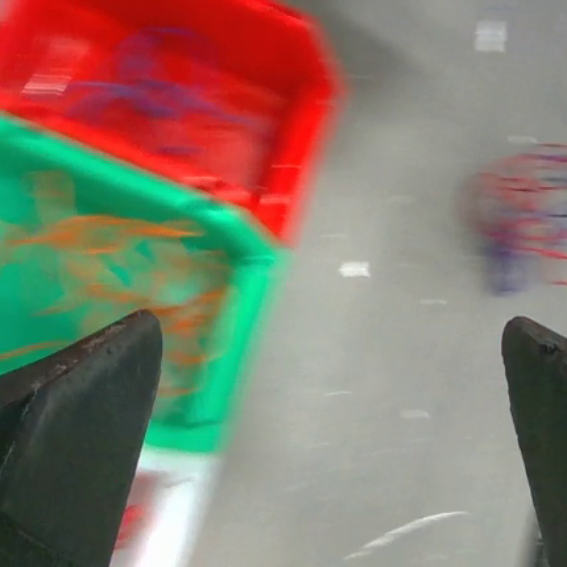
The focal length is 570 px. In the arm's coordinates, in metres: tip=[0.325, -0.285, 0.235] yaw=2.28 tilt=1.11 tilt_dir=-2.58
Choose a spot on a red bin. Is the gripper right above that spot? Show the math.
Red bin: at (131, 52)
Where the gripper would land: (244, 350)
Error right in the picture ≈ -0.075 m
Error up in the picture ≈ 0.184 m
Picture right, in the arm's axes = (cos(yaw), sin(yaw)) = (cos(2.28), sin(2.28)) = (-0.651, 0.759)
Picture up, in the arm's axes = (-sin(yaw), cos(yaw)) = (-0.759, -0.651)
Move = error right * picture right + error up * picture up = -0.075 * (-0.651, 0.759) + 0.184 * (-0.759, -0.651) = (-0.091, -0.177) m
Target = tip + move = (0.325, -0.285) + (-0.091, -0.177) = (0.234, -0.462) m
Distance to move = sqrt((-0.091)^2 + (-0.177)^2) = 0.199 m
Lined up (within 0.02 m)? 0.199 >= 0.02, so no
